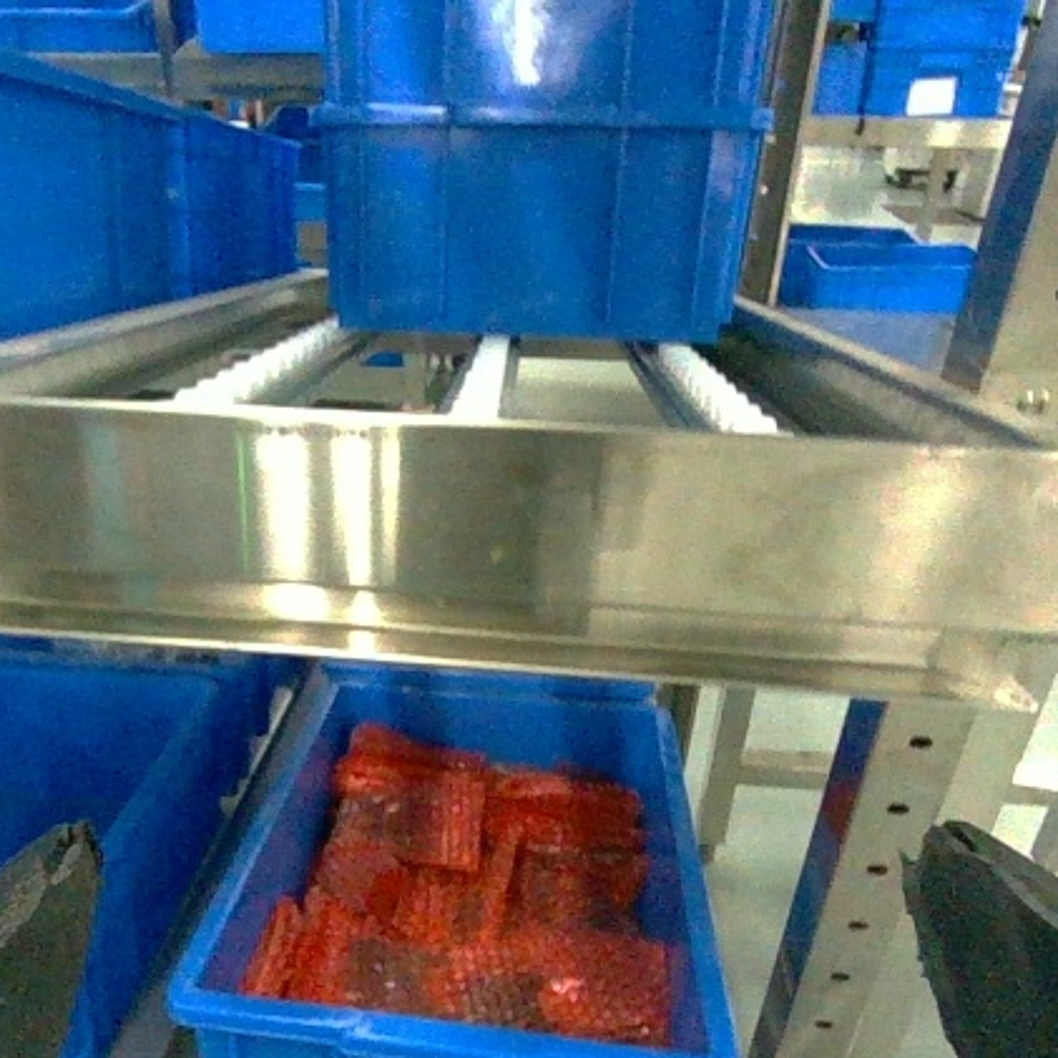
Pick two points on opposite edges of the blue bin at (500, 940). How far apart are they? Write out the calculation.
Real size ≈ 34.6 cm
Edge pixels: (204, 922), (716, 954)
Apparent size = sqrt((716 - 204)^2 + (954 - 922)^2) = 513 px
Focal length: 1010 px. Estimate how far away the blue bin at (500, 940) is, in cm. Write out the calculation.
Distance = focal length * real size / apparent size = 1010 * 34.6 / 513 = 68.1 cm
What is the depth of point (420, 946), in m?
0.787
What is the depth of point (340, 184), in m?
0.759
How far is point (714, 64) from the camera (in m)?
0.718
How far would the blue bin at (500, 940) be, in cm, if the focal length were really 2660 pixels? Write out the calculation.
Distance = focal length * real size / apparent size = 2660 * 34.6 / 513 = 179.4 cm
